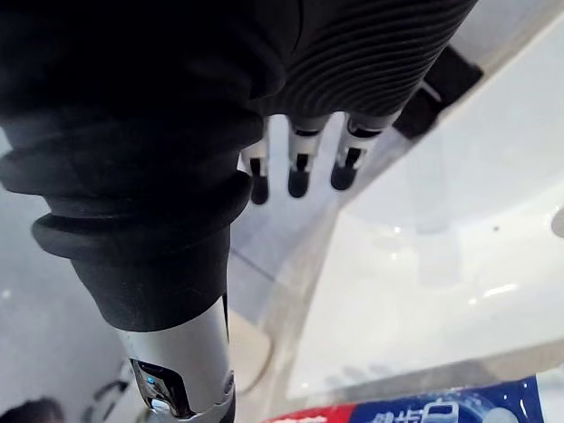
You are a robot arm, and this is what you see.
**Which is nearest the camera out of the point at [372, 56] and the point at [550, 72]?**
The point at [372, 56].

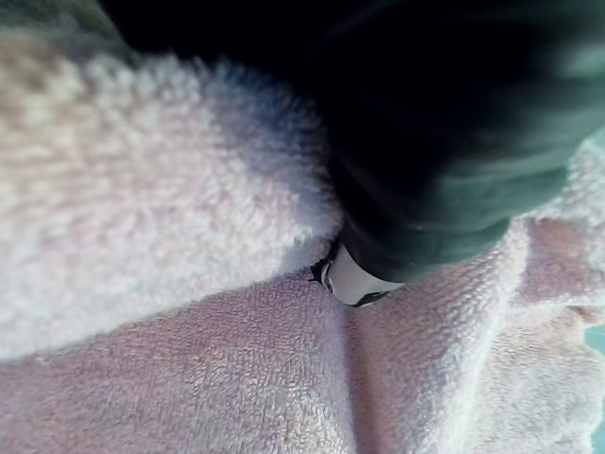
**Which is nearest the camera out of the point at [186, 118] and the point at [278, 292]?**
The point at [186, 118].

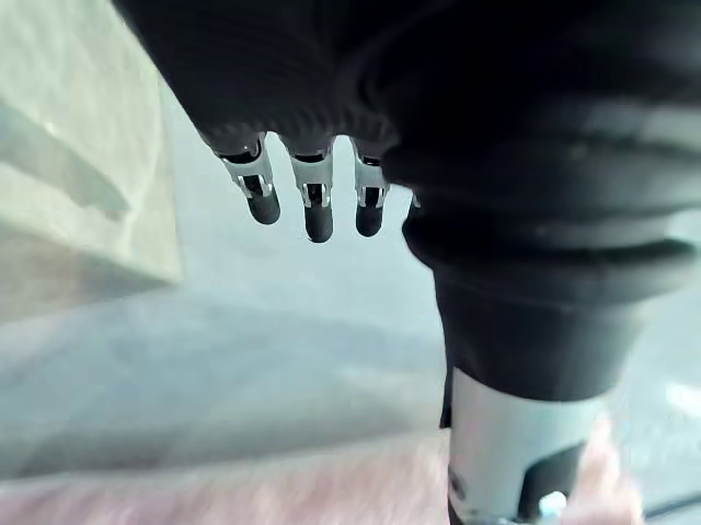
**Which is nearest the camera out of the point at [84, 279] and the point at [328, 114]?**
The point at [328, 114].

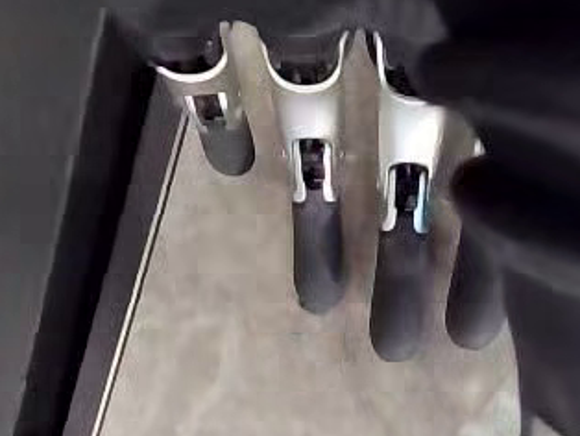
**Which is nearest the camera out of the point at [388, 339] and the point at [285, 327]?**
The point at [388, 339].

